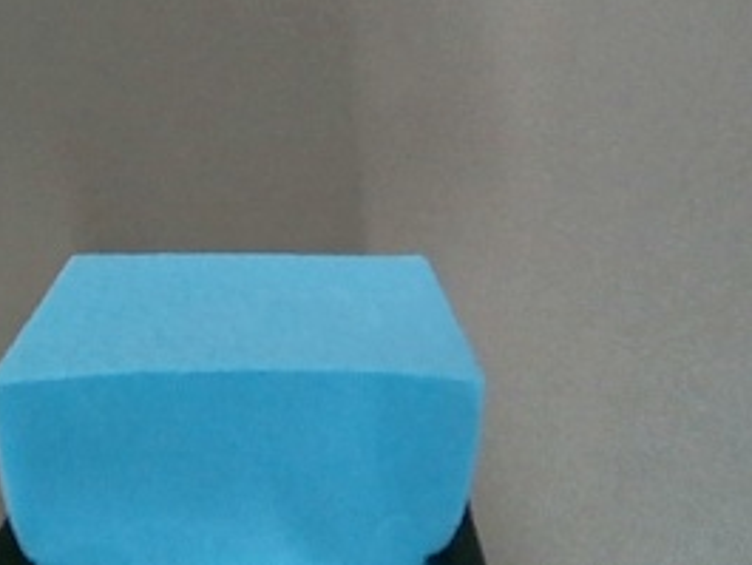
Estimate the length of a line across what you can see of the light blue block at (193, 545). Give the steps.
Actual size: about 5.1 cm
Edge pixels: (24, 545), (441, 545)
Apparent size = 441 - 24 = 417 px
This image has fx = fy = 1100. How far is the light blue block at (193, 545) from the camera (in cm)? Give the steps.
Depth = focal length * actual size / apparent size = 1100 * 5.1 / 417 = 13.5 cm
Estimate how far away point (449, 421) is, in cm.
13.0
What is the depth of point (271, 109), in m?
0.251
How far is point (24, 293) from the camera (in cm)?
26.2
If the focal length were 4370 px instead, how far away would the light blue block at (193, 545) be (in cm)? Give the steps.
Depth = focal length * actual size / apparent size = 4370 * 5.1 / 417 = 53.4 cm
